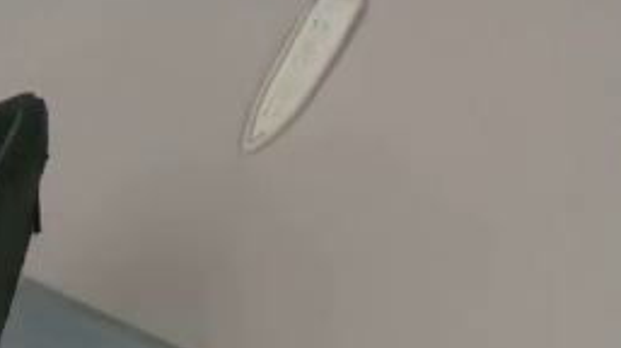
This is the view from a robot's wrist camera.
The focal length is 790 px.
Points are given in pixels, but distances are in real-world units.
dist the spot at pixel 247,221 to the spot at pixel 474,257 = 10.2 centimetres
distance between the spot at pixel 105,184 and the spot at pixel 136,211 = 2.2 centimetres
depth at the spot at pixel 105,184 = 37.7 centimetres
